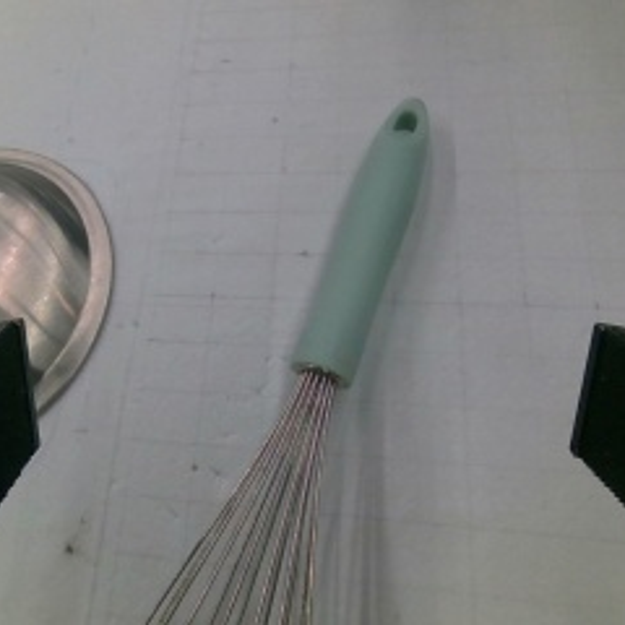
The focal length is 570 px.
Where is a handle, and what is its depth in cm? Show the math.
Pixel: (384, 191)
Endpoints: (337, 227), (396, 247)
Size in the image = sqrt((396 - 337)^2 + (247 - 227)^2) = 62 px
Physical size: about 2.3 cm
Depth = focal length * physical size / size in the image = 570 * 2.3 / 62 = 21.1 cm
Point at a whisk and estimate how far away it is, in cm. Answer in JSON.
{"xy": [246, 579], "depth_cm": 18.9}
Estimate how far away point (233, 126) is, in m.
0.258
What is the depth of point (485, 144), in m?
0.235
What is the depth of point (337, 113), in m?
0.252
